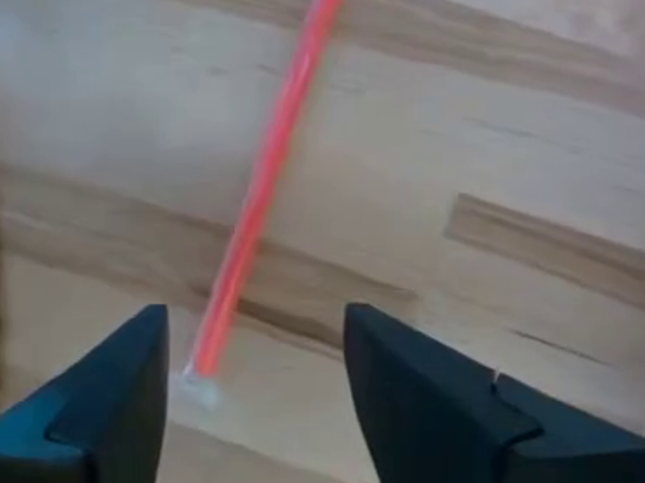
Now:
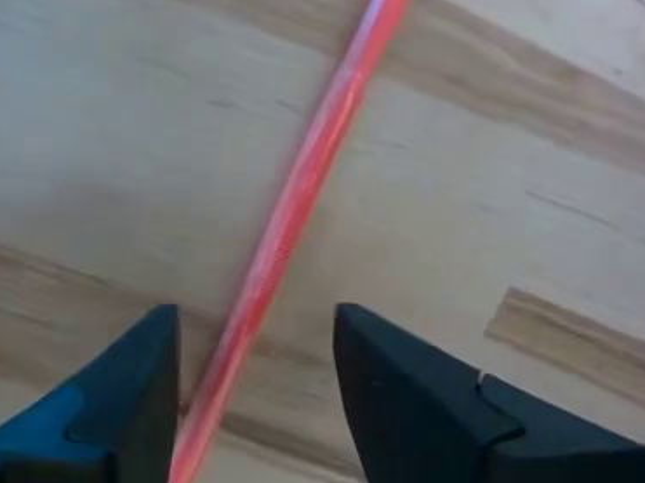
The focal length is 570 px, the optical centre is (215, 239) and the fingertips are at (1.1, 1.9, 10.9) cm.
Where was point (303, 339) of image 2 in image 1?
[295, 242]
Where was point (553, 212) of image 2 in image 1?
[487, 131]
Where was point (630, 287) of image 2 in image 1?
[564, 188]
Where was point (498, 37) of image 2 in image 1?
[423, 0]
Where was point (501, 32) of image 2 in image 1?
out of view
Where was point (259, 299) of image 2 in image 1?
[256, 216]
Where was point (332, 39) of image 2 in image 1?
[294, 17]
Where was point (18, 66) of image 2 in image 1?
[87, 59]
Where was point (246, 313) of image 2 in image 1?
[246, 227]
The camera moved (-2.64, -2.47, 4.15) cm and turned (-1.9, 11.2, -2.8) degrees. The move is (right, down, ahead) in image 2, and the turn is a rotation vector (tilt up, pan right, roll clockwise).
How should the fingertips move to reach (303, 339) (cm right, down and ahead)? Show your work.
Same point in image 1: (295, 242)
Lens distortion: small
Corrected for the turn = (295, 242) rotated by (1.9, -11.2, 2.8) degrees = (183, 224)
Shift in x = 183 - 303 = -120 px
Pixels from centre = 183 - 215 = -32 px
Depth = (focal length * move right - pixels from centre * move ahead) / shift = (570 * (-2.64) - (-32) * 4.15) / (-120) = (-1504.8 - (-132.8)) / (-120) = -1372 / (-120) = 11.4 cm
Right of the camera = (x - centre x) * depth / focal length = (303 - 215) * 11.4 / 570 = 1.8 cm
Down from the camera = (y - centre y) * depth / focal length = (339 - 239) * 11.4 / 570 = 2.0 cm
Offset = (right, down, depth) - fingertips = (1.8, 2.0, 11.4) - (1.1, 1.9, 10.9) = (0.7, 0.1, 0.5) cm
Between the fingers? yes
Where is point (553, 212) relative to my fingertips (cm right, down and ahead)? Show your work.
Same point in image 1: (487, 131)
Lens distortion: small
Corrected for the turn = (487, 131) rotated by (1.9, -11.2, 2.8) degrees = (367, 129)
Shift in x = 367 - 553 = -186 px
Pixels from centre = 367 - 215 = 152 px
Depth = (focal length * move right - pixels from centre * move ahead) / shift = (570 * (-2.64) - 152 * 4.15) / (-186) = (-1504.8 - 630.8) / (-186) = -2135.6 / (-186) = 11.5 cm
Right of the camera = (x - centre x) * depth / focal length = (553 - 215) * 11.5 / 570 = 6.8 cm
Down from the camera = (y - centre y) * depth / focal length = (212 - 239) * 11.5 / 570 = -0.5 cm
Offset = (right, down, depth) - fingertips = (6.8, -0.5, 11.5) - (1.1, 1.9, 10.9) = (5.7, -2.4, 0.6) cm
Between the fingers? no
